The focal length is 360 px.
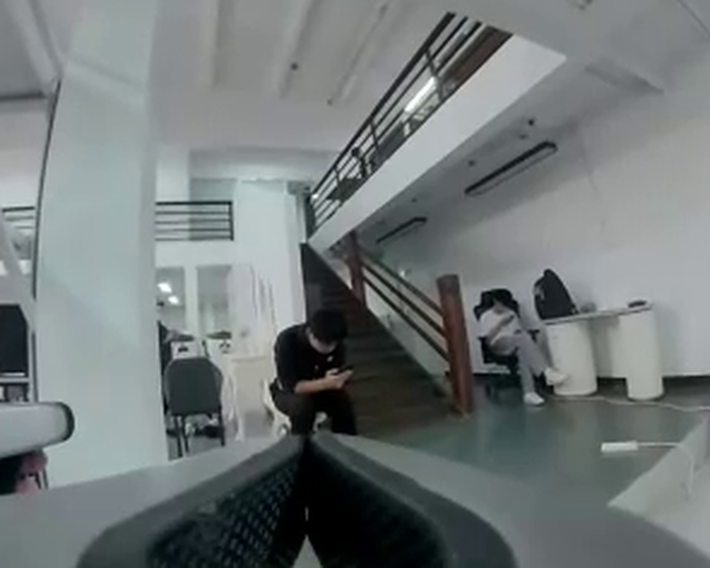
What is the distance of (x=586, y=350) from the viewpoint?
11.316 ft

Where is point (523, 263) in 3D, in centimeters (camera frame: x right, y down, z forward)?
(201.4, -22.0, 423.2)

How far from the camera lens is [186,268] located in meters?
5.509

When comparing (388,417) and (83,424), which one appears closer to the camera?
(83,424)

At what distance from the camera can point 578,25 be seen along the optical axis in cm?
194.1

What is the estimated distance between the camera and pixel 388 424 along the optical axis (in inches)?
136.03

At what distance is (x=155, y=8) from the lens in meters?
0.747

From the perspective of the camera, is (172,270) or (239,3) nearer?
(239,3)

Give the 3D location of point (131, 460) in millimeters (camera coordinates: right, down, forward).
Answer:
(-441, 372, 623)

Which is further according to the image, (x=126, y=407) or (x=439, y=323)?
(x=439, y=323)

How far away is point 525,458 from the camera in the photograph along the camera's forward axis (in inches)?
88.79

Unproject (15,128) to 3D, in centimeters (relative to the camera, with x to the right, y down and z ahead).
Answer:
(-535.2, -241.3, 397.9)

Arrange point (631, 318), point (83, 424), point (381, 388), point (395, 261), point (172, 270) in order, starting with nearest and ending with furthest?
1. point (83, 424)
2. point (631, 318)
3. point (381, 388)
4. point (172, 270)
5. point (395, 261)

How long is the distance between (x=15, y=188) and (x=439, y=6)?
21.364ft

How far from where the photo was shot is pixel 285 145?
5971mm

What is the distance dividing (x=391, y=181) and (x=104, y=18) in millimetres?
3949

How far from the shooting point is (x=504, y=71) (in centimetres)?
262.9

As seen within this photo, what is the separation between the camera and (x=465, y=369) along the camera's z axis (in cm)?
365.5

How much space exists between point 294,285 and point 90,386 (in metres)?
2.396

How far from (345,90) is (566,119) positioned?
3.526m

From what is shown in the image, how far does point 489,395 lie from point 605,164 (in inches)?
110.77

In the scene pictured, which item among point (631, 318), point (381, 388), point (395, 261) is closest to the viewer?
point (631, 318)

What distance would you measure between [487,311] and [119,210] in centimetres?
431.9
